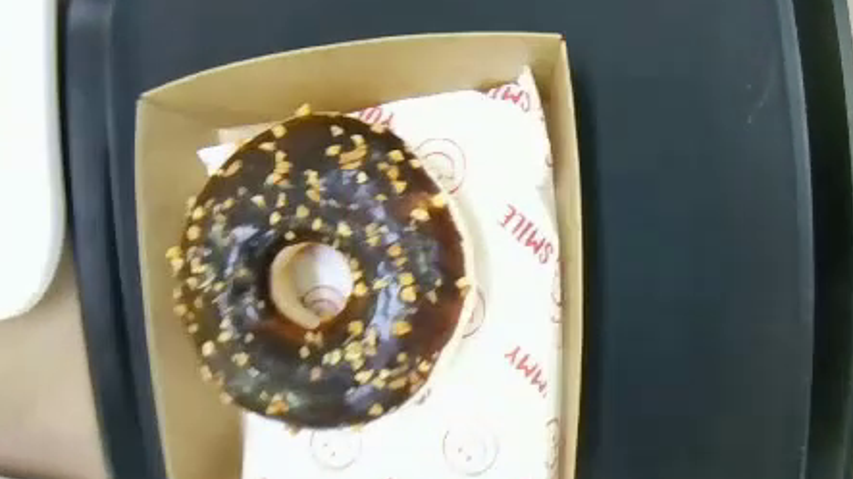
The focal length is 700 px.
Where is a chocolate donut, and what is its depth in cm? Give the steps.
Pixel: (332, 179)
Edges: (258, 136), (380, 414)
Size in the image = √((380 − 258)² + (414 − 136)²) = 304 px
Real size ≈ 8.6 cm
Depth = focal length × real size / size in the image = 700 × 8.6 / 304 = 19.8 cm
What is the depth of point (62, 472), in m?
0.293
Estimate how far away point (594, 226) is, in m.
0.197
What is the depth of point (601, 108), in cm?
19.0
